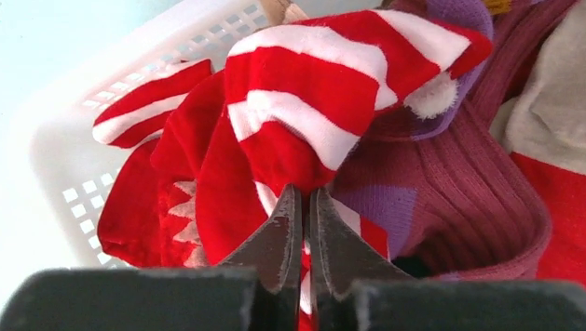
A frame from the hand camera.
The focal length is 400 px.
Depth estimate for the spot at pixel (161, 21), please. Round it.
20 centimetres.

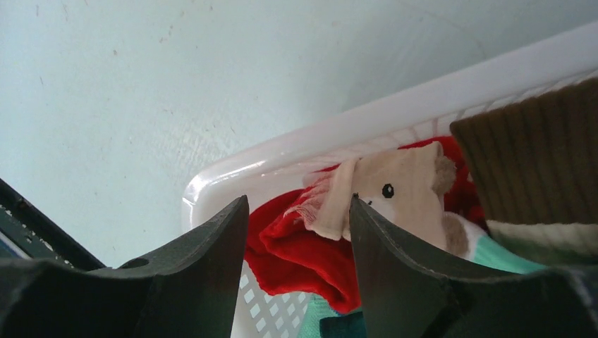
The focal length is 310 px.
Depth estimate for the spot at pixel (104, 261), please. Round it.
37 centimetres.

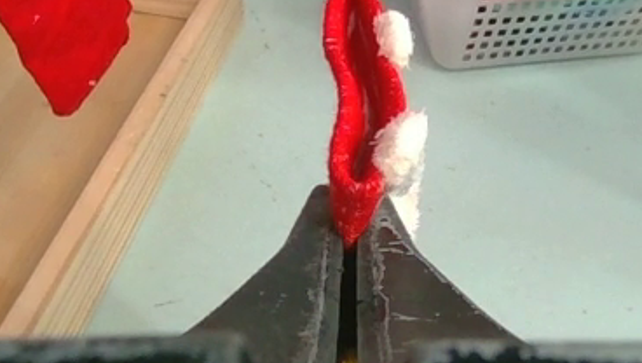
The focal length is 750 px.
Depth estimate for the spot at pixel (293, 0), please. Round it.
63 centimetres.

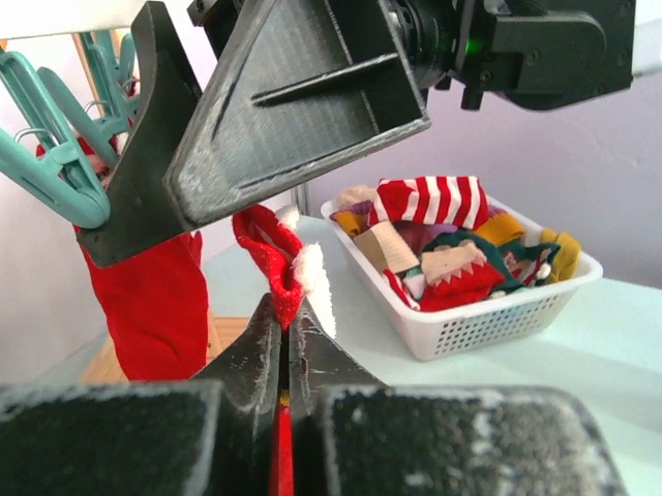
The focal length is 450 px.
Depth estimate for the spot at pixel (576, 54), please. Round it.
21 centimetres.

